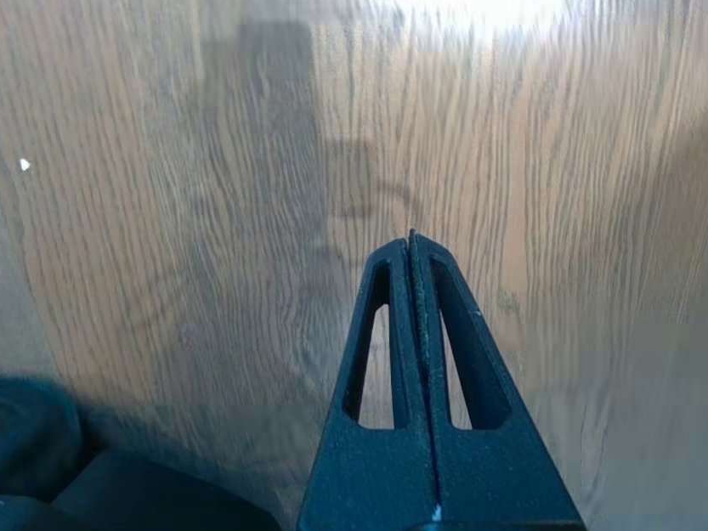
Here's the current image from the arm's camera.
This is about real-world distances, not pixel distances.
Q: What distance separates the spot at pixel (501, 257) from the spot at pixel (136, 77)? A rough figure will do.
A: 300 millimeters.
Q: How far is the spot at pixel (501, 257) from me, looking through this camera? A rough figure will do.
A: 432 millimeters.
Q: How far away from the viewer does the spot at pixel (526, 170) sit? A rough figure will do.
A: 406 millimeters.
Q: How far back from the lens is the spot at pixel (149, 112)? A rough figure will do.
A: 395 millimeters.
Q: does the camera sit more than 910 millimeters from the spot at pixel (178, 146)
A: Nope.
